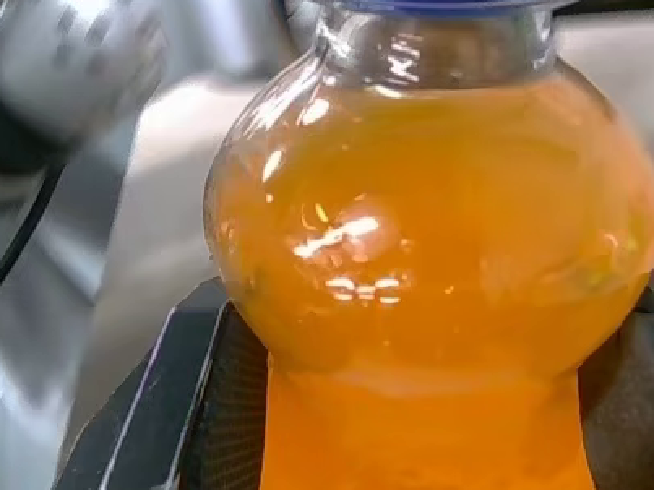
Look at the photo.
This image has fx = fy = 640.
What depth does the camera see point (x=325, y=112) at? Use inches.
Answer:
2.7
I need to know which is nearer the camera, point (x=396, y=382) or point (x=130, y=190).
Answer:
point (x=396, y=382)
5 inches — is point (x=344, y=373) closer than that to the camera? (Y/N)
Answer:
Y
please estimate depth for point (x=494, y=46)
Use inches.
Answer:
2.5
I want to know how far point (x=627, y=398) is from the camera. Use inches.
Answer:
2.8
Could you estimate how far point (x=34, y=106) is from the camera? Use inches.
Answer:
9.0
